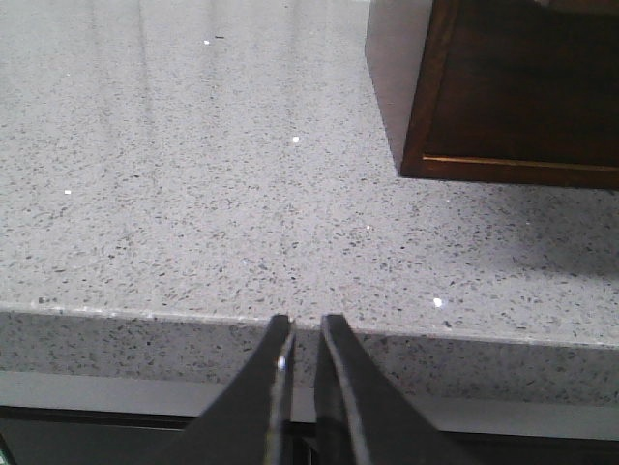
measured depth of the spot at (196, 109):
35.4 centimeters.
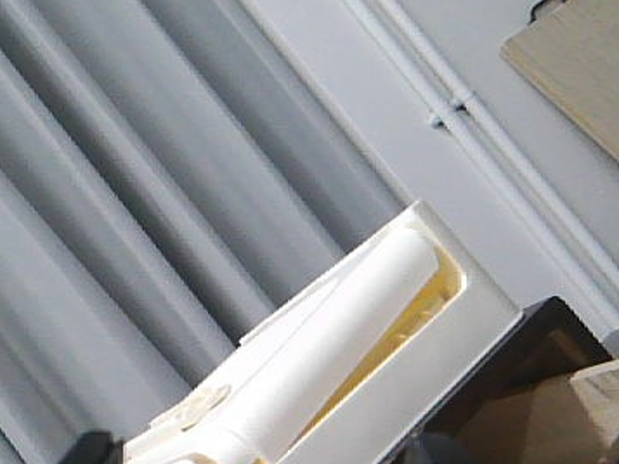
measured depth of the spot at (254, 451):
32.5 centimeters.
